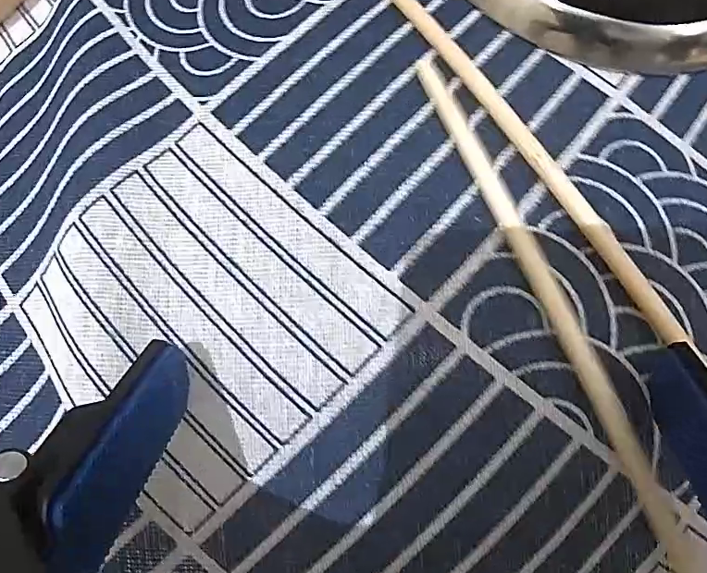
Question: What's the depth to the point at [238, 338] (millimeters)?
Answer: The camera is 124 millimeters from the point at [238, 338].

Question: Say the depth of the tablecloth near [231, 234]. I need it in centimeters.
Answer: Roughly 13.0 centimeters.

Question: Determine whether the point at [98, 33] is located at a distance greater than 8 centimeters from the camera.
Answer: yep

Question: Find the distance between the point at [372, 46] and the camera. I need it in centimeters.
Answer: About 13.9 centimeters from the camera.

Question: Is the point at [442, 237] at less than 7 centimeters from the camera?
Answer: nope

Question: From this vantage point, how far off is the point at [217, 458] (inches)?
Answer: 4.7 inches.

